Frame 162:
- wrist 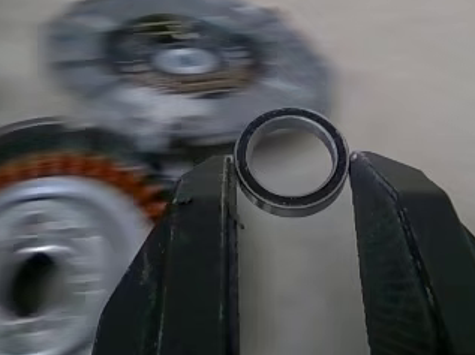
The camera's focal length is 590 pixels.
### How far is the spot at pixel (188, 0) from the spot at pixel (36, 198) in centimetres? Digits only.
9.7

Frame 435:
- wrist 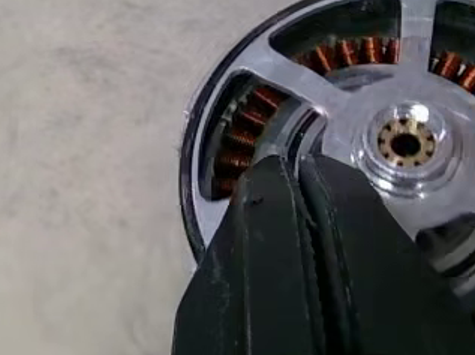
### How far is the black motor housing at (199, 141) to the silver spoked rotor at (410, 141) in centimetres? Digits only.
4.4

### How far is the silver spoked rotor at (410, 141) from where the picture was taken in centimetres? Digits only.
12.4

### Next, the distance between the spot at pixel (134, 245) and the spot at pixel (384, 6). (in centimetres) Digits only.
8.4

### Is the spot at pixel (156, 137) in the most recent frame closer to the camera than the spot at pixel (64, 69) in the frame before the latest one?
Yes

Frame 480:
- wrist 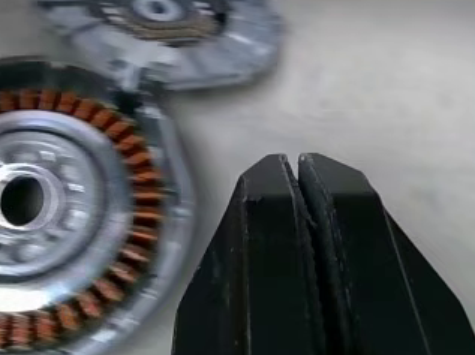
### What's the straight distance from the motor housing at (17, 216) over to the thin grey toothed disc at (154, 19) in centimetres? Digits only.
8.2

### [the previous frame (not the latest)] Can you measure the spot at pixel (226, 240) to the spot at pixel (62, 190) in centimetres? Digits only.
8.5

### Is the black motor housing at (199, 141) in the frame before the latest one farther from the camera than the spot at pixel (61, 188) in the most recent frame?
No

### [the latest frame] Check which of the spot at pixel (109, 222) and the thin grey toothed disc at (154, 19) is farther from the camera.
thin grey toothed disc at (154, 19)

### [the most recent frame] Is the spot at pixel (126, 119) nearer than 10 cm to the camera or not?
No

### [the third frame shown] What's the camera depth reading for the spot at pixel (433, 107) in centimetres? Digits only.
22.4

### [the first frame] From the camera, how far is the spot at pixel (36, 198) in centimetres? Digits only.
15.5

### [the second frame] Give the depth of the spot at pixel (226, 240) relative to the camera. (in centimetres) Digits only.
7.5

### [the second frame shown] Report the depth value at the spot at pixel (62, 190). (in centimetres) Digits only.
14.9

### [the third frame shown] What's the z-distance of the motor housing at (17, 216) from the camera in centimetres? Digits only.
16.3

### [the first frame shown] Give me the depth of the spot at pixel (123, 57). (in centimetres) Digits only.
18.2

